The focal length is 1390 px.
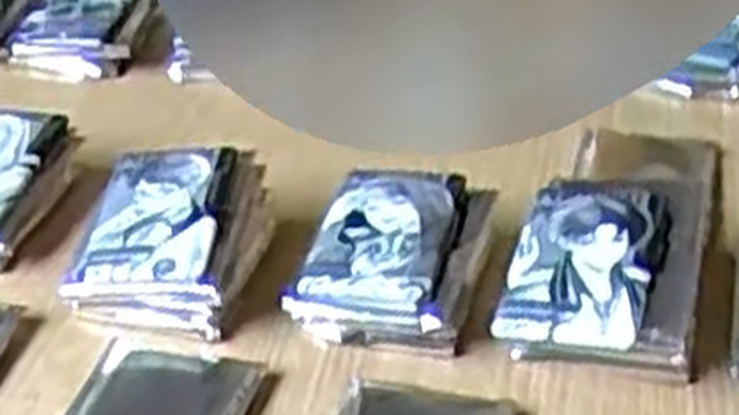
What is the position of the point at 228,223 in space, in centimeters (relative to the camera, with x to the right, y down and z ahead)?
(-5.5, 0.6, 54.2)

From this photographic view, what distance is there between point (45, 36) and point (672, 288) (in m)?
0.325

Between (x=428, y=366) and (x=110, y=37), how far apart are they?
271 millimetres

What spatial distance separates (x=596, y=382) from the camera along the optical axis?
1.752 ft

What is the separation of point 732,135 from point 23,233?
34.7 cm

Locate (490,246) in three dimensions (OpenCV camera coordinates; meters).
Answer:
(0.050, 0.016, 0.582)

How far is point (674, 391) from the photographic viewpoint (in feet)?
1.744

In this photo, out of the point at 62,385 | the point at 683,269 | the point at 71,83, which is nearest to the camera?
the point at 62,385

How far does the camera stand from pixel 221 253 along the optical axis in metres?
0.540

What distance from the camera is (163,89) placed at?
680 millimetres

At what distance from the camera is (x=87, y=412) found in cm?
52.2

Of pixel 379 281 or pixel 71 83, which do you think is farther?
pixel 71 83

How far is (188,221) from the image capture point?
1.764 ft

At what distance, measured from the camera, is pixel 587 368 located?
1.764ft

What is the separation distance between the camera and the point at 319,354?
1.774 ft

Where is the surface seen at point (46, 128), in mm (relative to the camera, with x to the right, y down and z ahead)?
(-140, -34, 591)

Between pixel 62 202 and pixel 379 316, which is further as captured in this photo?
pixel 62 202

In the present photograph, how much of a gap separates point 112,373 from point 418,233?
0.134 metres

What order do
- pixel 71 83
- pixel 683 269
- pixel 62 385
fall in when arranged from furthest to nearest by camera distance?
1. pixel 71 83
2. pixel 683 269
3. pixel 62 385

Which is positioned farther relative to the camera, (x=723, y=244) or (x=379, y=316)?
(x=723, y=244)

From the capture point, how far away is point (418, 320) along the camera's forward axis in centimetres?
53.3

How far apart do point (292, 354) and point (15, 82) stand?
23.7 cm

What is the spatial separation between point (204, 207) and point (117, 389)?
0.079 m
